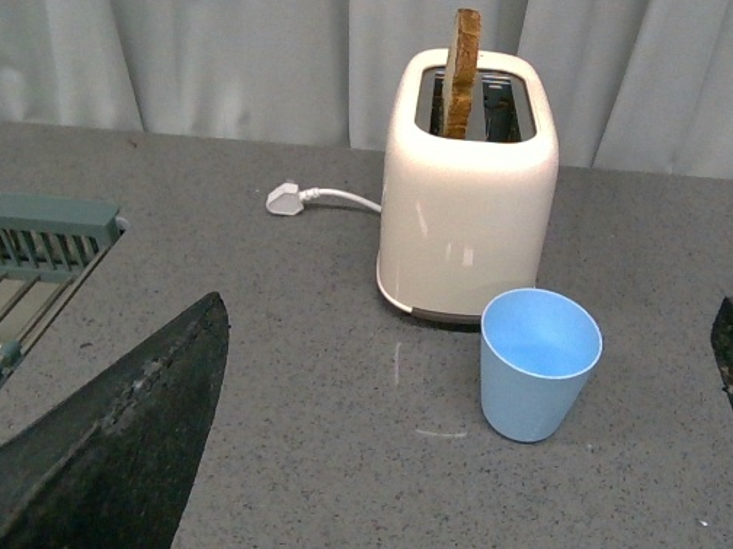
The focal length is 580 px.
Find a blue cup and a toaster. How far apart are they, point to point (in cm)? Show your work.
Blue cup: pixel (540, 339), depth ≈ 42.3 cm
Toaster: pixel (466, 204), depth ≈ 41.2 cm
Offset in the image plane ≈ 11.3 cm
Depth offset = 42.3 - 41.2 = 1.1 cm
Distance = √(offset in the image plane² + depth offset²) = √(11.3² + 1.1²) = 11.4 cm
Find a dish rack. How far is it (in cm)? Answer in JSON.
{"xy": [23, 251], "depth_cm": 60.9}
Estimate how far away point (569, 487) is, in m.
0.38
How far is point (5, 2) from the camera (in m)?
0.68
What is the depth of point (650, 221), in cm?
63.9
